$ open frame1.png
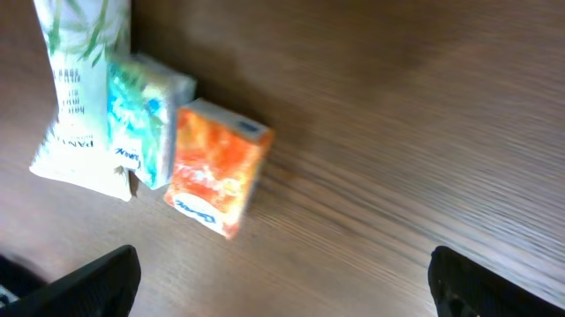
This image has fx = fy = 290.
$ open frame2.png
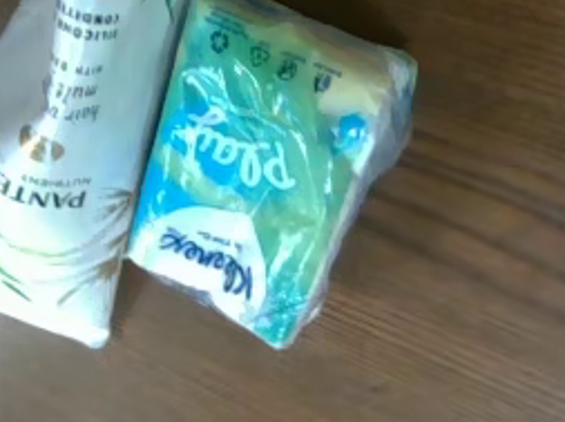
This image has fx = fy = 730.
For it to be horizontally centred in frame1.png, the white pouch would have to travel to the right.
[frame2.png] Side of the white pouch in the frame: left.
